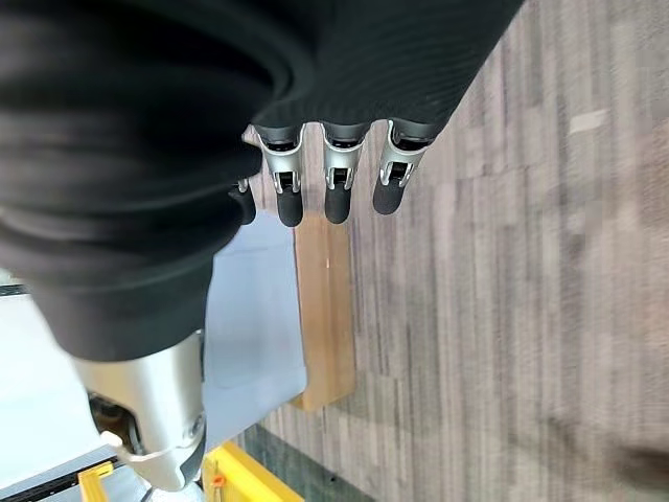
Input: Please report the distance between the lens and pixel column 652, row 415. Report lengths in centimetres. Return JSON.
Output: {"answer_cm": 37.2}
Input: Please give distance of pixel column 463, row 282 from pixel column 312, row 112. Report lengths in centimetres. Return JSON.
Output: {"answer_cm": 47.6}
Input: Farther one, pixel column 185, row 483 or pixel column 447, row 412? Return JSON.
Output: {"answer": "pixel column 447, row 412"}
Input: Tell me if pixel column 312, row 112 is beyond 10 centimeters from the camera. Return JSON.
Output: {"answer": false}
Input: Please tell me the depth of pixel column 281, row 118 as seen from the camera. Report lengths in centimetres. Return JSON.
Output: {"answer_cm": 8.4}
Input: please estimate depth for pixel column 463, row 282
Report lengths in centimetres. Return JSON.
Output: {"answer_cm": 49.8}
